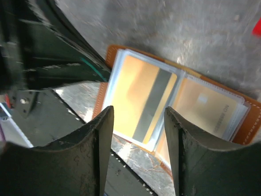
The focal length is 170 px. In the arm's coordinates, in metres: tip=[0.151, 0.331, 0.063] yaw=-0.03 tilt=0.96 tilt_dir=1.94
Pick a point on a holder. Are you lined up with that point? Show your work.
Holder: at (255, 116)
Where the gripper would land if lowered straight down: (153, 106)
Gap right in the picture ≈ 0.088 m
Gap up in the picture ≈ -0.004 m
Picture right, in the arm's axes = (cos(yaw), sin(yaw)) = (cos(-0.03), sin(-0.03)) = (1.000, -0.030)
Picture up, in the arm's axes = (-sin(yaw), cos(yaw)) = (0.030, 1.000)
Move = gap right × picture right + gap up × picture up = 0.088 × (1.000, -0.030) + (-0.004) × (0.030, 1.000) = (0.088, -0.007) m
Goal = tip + move = (0.151, 0.331) + (0.088, -0.007) = (0.239, 0.324) m
Length of the move = √(0.088² + (-0.007)²) = 0.088 m
Lined up (within 0.02 m)? 0.088 ≥ 0.02, so no
